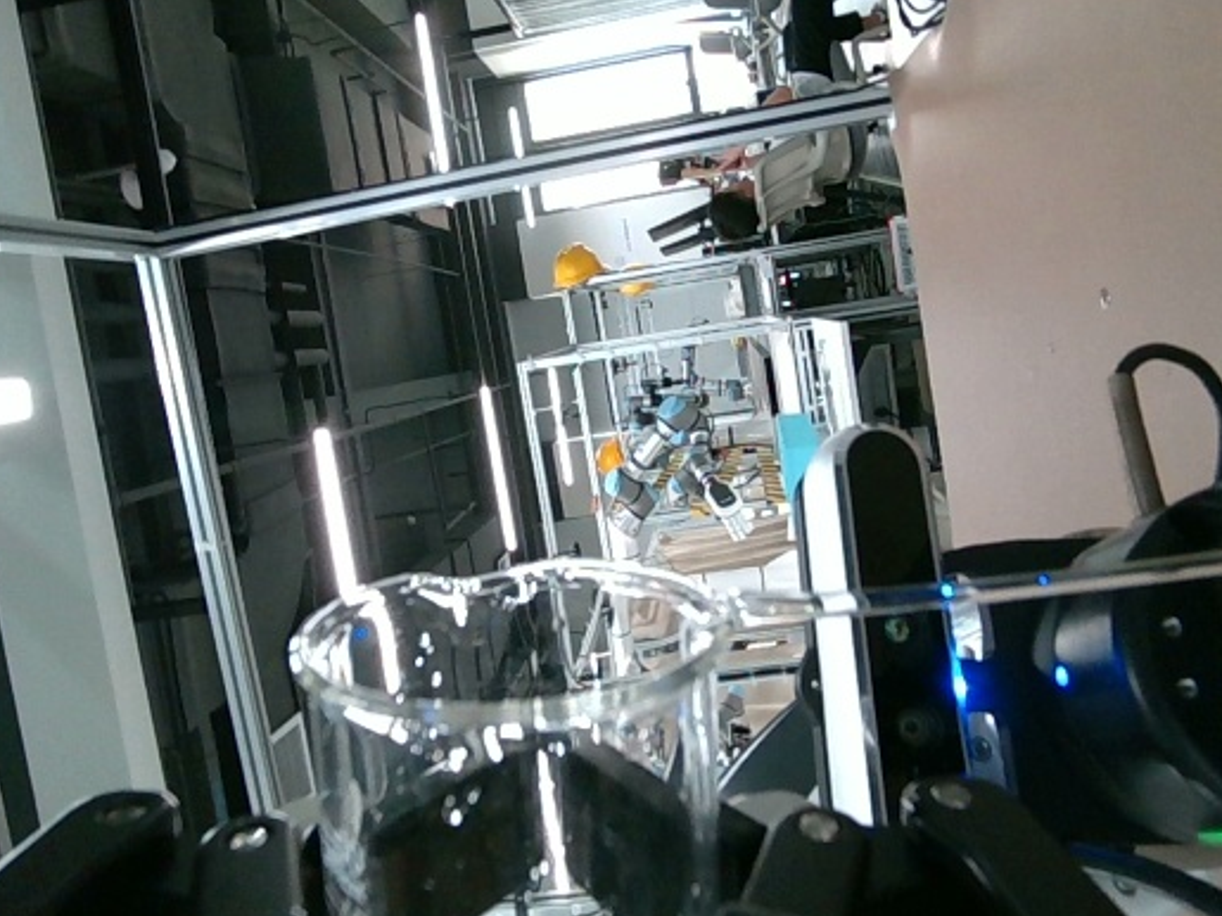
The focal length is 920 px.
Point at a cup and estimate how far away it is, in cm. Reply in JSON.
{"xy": [516, 739], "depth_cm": 9.0}
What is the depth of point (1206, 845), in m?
0.205
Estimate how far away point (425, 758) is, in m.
0.090
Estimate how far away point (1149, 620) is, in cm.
18.3
